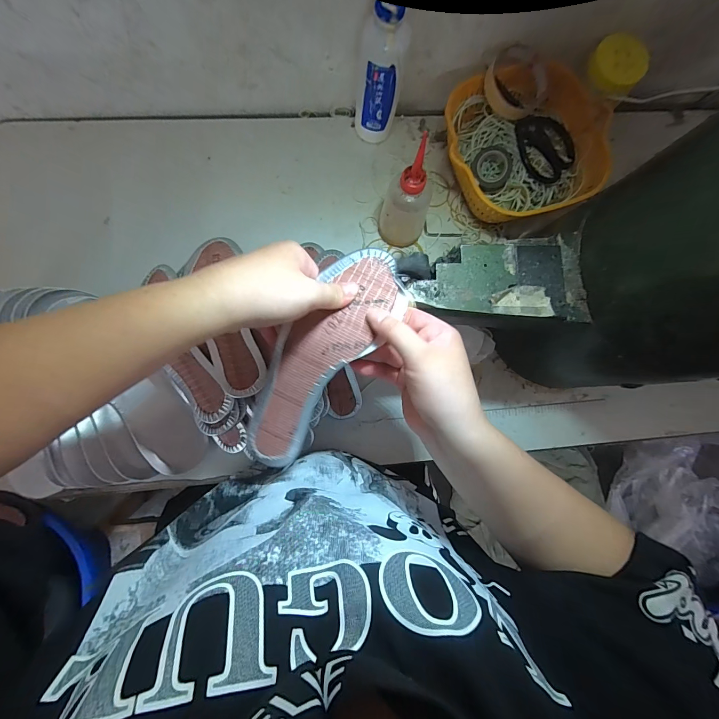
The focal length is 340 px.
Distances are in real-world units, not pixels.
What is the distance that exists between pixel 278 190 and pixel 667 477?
1541 mm

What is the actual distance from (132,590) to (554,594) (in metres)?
0.291

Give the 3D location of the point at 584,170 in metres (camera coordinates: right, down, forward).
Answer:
(0.314, -0.263, 0.470)

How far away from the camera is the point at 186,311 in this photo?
20.5cm

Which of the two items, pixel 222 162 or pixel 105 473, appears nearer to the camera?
pixel 105 473

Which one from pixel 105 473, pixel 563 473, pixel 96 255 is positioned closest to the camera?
pixel 105 473

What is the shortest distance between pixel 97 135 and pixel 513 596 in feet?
2.340

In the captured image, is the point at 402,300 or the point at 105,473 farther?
the point at 105,473

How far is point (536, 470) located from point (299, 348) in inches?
8.63

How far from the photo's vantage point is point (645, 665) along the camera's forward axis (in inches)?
7.61

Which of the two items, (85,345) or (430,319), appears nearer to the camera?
(85,345)

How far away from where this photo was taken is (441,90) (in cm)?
48.2

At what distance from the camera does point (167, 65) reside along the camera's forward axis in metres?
0.415

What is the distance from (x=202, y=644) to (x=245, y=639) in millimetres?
20

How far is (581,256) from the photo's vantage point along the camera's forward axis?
323mm

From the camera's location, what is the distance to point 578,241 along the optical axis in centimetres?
32.2

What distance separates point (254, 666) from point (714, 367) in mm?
372

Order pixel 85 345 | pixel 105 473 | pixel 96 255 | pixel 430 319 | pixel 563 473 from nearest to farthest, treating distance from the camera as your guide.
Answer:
pixel 85 345, pixel 430 319, pixel 105 473, pixel 96 255, pixel 563 473

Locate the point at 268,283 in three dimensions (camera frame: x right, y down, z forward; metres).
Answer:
(-0.062, -0.052, 0.231)

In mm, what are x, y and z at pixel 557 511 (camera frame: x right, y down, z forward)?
(152, 117, 260)

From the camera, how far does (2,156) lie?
451 mm

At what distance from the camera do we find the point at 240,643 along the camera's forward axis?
167 mm

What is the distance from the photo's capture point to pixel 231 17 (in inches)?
14.48
